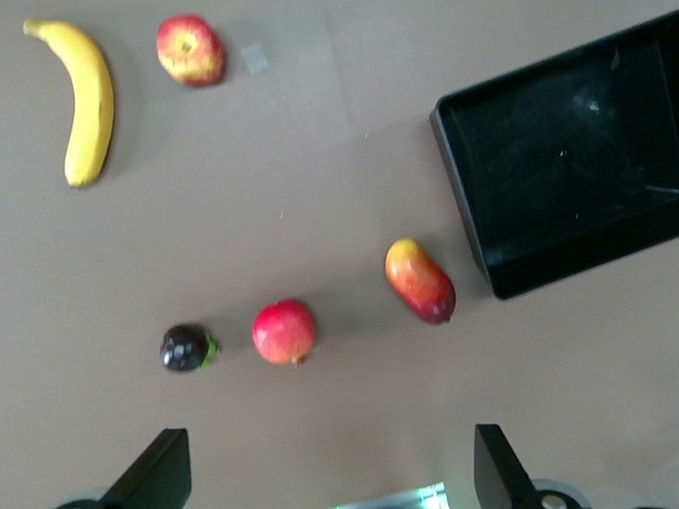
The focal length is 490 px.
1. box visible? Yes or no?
yes
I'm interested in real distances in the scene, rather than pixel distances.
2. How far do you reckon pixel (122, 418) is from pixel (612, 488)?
about 736 mm
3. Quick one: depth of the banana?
about 567 mm
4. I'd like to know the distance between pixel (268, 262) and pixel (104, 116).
about 259 mm
